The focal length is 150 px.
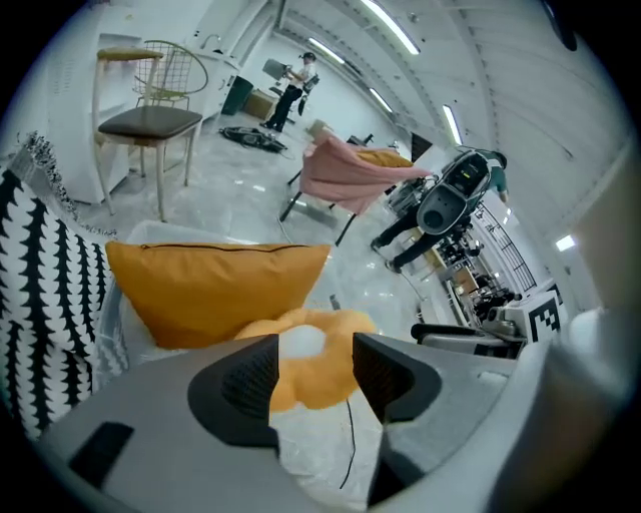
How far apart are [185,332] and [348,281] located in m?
0.978

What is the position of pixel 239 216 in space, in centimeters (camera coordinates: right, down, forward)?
(-45.8, -24.3, 83.7)

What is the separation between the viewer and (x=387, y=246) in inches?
80.69

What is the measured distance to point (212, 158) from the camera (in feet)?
3.195

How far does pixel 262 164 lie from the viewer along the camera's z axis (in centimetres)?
134.9

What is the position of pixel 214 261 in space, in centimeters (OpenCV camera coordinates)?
(-20.0, 0.6, 26.7)

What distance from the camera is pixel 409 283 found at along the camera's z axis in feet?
5.996

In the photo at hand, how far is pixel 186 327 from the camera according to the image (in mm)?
248

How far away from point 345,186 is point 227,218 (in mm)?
727

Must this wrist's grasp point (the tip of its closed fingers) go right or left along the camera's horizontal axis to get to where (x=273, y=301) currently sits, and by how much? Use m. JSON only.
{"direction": "left", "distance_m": 0.116}

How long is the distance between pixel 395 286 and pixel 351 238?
0.696 metres

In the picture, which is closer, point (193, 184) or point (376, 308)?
point (193, 184)

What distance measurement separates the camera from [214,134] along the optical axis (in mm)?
1196

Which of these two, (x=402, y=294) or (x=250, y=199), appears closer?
(x=250, y=199)

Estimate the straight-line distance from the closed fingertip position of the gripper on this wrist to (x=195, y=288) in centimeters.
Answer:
27.1

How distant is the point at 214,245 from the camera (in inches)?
11.26

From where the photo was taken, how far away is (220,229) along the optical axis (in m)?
0.715

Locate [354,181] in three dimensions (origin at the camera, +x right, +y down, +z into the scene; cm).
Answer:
(22.5, -46.5, 86.6)

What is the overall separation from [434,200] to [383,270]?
0.830 metres

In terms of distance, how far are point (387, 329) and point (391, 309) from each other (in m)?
0.241

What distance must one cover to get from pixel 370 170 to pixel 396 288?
1213 millimetres

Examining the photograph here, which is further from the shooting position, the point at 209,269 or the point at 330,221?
the point at 330,221

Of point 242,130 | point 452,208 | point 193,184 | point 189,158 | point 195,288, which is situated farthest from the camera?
point 242,130

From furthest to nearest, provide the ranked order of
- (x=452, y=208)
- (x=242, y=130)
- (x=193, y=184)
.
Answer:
(x=242, y=130), (x=452, y=208), (x=193, y=184)

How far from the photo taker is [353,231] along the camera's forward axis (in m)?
1.623

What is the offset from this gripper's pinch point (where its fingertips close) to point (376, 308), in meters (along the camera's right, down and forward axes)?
(0.444, 0.334, 0.995)

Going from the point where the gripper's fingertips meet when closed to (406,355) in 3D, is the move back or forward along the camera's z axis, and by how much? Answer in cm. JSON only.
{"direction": "back", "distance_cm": 5.5}
